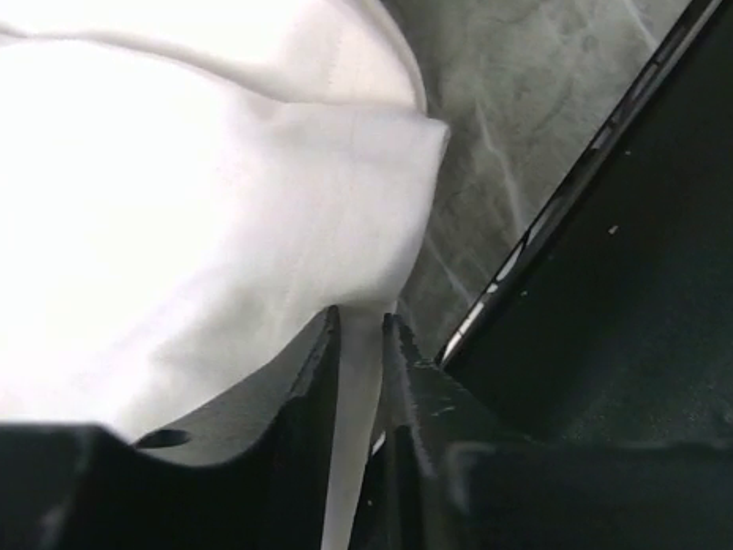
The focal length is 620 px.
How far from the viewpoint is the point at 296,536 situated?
87mm

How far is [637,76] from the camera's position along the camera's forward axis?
0.14 meters

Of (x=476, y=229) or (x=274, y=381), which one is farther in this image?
(x=476, y=229)

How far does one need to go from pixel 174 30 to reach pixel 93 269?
0.205ft

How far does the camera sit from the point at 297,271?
0.15 metres

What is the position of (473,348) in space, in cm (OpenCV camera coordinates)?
(2.7, 1.8, 15.4)

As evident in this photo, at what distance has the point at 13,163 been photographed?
158mm

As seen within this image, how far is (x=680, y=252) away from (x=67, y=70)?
15.5 cm

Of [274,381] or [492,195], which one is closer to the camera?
[274,381]

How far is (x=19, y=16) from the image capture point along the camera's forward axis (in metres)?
0.15

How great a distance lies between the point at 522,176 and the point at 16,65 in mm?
129

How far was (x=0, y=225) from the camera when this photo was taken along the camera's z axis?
6.32 inches

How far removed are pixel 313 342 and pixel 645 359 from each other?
0.08 meters

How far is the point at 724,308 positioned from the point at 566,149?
0.05m

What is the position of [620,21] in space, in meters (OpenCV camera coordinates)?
(0.060, -0.060, 0.141)

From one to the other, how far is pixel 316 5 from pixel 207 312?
0.08 meters

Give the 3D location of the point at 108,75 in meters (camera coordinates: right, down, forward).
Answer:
(-0.062, -0.048, 0.148)

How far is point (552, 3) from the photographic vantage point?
142mm

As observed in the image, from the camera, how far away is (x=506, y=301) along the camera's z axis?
15.2 centimetres

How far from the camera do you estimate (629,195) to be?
14.5 cm
